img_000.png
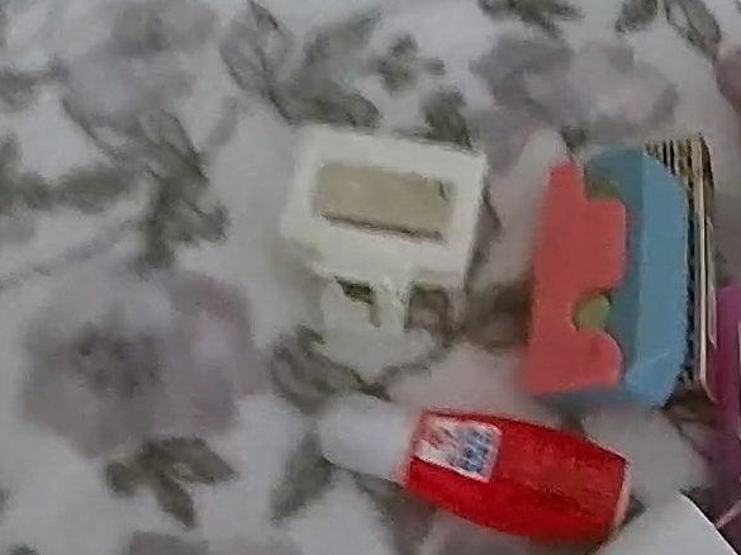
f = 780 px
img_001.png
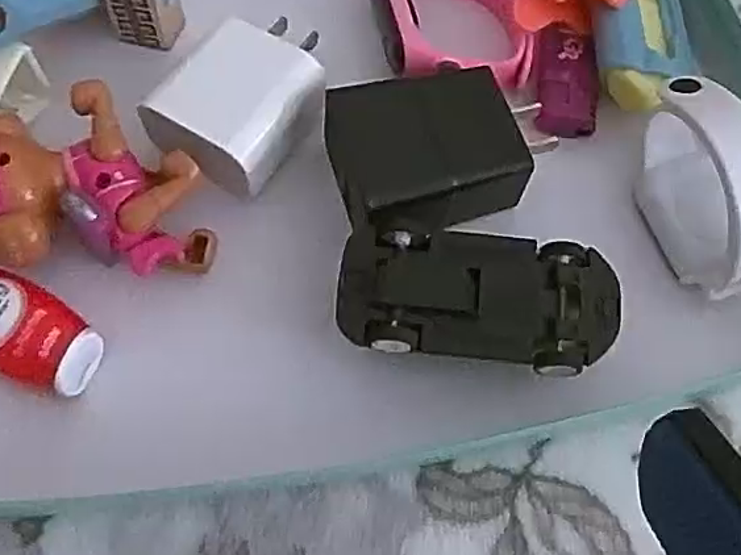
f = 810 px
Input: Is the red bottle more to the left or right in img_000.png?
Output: right
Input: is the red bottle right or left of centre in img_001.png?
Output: left
